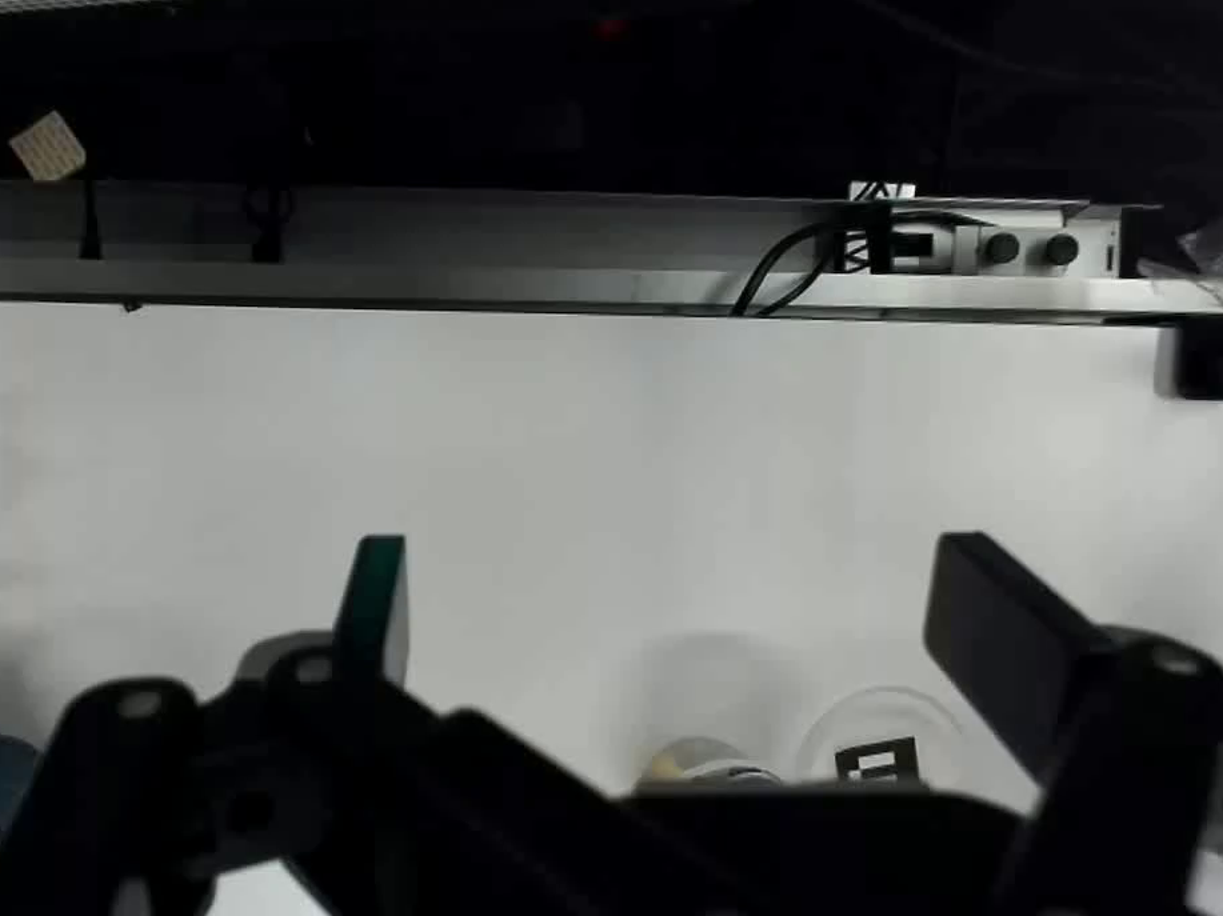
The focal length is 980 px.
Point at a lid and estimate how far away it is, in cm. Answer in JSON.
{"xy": [884, 747], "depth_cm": 64.2}
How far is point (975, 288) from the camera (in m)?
0.732
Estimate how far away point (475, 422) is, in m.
0.611
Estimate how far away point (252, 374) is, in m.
0.601
